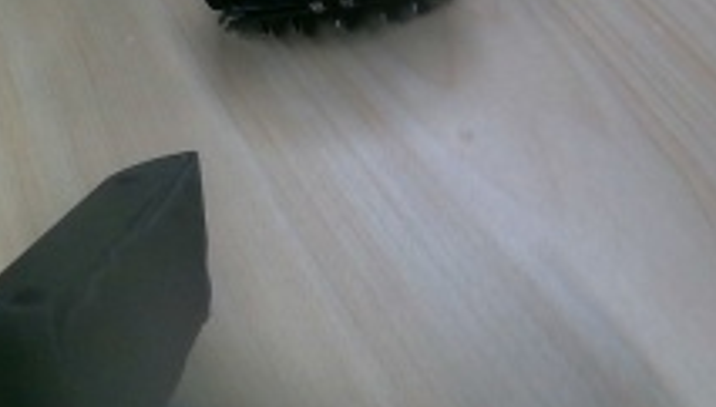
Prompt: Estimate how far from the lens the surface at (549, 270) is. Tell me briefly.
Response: Estimated at 150 millimetres.

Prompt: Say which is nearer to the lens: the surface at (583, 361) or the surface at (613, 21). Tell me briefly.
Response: Closer: the surface at (583, 361)

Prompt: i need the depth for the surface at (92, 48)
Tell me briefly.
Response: Its depth is about 195 millimetres.

